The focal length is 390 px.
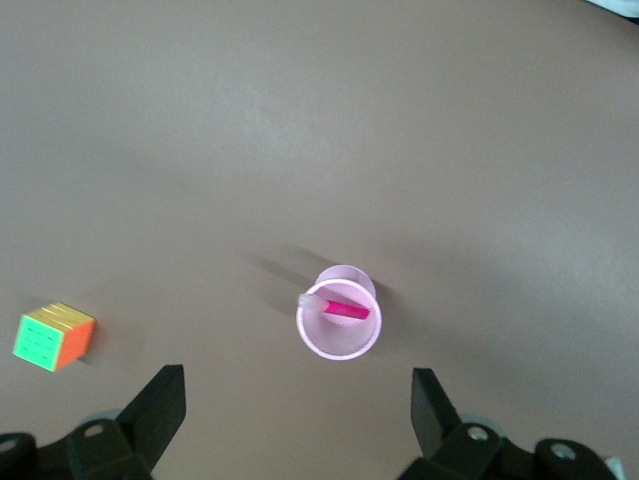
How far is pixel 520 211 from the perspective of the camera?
465mm

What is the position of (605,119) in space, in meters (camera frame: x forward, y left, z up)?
(0.440, -0.325, 0.143)

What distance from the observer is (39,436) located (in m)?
0.59

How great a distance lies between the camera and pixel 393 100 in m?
0.47

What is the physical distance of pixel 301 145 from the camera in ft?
1.59

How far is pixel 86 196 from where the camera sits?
1.736 ft

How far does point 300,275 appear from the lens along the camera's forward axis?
1.671 ft

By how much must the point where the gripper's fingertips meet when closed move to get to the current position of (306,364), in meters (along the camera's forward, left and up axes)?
(0.361, 0.012, -0.101)

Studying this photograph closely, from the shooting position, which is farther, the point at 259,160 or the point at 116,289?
the point at 116,289

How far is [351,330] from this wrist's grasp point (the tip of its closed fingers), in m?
0.33

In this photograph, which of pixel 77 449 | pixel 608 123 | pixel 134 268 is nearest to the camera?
pixel 77 449

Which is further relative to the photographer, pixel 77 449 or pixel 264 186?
pixel 264 186

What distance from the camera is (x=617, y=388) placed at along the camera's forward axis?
1.577ft

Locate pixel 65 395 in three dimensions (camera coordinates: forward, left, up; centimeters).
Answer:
(57.8, 38.7, -22.8)

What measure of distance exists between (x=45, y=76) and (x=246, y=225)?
0.34 metres

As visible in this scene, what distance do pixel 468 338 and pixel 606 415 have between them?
7.80 inches

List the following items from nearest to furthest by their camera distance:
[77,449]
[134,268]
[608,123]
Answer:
[77,449], [608,123], [134,268]

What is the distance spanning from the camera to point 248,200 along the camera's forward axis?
50.3 cm

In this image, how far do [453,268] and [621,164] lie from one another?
22.3 cm

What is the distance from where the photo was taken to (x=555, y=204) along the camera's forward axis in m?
0.46

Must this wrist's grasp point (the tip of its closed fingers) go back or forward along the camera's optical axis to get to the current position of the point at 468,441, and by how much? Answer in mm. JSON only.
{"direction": "back", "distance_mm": 64}

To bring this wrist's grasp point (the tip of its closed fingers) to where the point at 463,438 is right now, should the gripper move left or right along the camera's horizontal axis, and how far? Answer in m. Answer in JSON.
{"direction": "right", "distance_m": 0.048}

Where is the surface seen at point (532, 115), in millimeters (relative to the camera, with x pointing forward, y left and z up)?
(448, -246, 150)

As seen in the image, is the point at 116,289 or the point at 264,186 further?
the point at 116,289

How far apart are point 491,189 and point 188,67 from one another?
0.41 m

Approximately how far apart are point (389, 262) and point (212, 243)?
23.6 centimetres

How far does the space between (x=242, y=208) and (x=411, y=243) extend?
22.3cm
